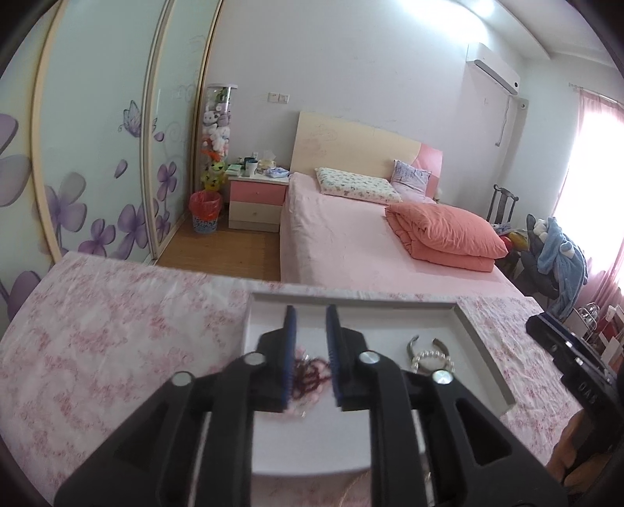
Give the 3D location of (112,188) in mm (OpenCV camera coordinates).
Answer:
(-943, -313, 808)

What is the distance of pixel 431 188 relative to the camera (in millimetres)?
2168

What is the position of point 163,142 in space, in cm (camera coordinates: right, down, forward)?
(-95.9, -72.5, 121.4)

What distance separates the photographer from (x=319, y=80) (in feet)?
5.439

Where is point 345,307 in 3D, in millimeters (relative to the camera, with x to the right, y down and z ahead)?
(46, 71, 313)

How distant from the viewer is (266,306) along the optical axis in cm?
29.1

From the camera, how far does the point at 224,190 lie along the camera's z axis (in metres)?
1.881

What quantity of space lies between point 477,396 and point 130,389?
417 mm

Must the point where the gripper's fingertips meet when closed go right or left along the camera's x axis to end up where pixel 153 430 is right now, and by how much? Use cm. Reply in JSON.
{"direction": "left", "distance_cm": 4.7}

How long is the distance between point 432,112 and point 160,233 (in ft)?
8.645

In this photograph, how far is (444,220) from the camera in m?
1.143

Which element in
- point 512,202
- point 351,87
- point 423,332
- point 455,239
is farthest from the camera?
point 512,202

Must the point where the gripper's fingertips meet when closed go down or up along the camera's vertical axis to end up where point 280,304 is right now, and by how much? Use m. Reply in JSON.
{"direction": "down", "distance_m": 0.028}

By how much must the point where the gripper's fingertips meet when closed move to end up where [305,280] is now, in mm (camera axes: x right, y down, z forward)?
(-21, 64, 789)

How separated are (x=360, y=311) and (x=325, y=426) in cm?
16.5

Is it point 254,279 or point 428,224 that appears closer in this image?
point 428,224

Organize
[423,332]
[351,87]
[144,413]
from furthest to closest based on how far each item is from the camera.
1. [351,87]
2. [423,332]
3. [144,413]

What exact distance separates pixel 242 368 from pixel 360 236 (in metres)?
1.224

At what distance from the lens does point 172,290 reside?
295mm

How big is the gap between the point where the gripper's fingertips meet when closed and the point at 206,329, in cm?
18.9

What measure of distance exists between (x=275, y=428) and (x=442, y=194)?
9.167 feet

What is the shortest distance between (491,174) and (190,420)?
3.399m

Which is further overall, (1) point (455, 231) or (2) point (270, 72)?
(2) point (270, 72)

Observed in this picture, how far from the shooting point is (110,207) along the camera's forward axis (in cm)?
82.7

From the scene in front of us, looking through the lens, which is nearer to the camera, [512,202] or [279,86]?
[279,86]

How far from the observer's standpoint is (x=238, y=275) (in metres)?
1.468

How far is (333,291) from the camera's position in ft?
1.090
